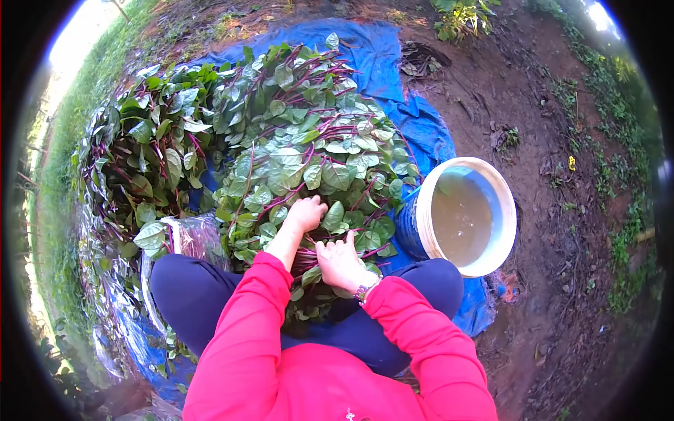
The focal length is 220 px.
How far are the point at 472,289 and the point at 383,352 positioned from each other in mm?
588

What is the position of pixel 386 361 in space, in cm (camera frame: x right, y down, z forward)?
(8.6, 28.6, 34.7)

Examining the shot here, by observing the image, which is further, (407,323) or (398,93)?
(398,93)

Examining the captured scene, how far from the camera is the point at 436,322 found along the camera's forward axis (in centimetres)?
28.6

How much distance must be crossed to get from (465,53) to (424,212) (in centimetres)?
127.0

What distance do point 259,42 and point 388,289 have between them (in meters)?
1.202

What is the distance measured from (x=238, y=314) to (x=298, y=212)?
0.292 meters

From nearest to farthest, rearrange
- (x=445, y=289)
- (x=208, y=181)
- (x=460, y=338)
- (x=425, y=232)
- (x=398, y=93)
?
1. (x=460, y=338)
2. (x=445, y=289)
3. (x=425, y=232)
4. (x=208, y=181)
5. (x=398, y=93)

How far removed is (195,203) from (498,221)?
1.030m

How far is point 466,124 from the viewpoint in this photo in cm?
85.3

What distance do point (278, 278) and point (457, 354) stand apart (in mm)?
311

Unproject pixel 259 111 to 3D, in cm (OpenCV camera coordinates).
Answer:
(-26.9, -33.6, 60.7)

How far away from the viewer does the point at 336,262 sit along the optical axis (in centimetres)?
39.9

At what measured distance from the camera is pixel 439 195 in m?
0.558

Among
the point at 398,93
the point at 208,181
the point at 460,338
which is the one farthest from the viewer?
the point at 398,93

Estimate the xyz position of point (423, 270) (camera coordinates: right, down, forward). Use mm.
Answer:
(153, 105, 378)

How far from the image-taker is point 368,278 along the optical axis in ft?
1.168

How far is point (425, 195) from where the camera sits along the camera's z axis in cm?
46.1

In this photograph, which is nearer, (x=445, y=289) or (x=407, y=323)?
(x=407, y=323)

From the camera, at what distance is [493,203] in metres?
0.547

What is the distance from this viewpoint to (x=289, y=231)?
0.437 m

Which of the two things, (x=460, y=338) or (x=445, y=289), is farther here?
(x=445, y=289)

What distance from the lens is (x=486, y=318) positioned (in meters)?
0.711
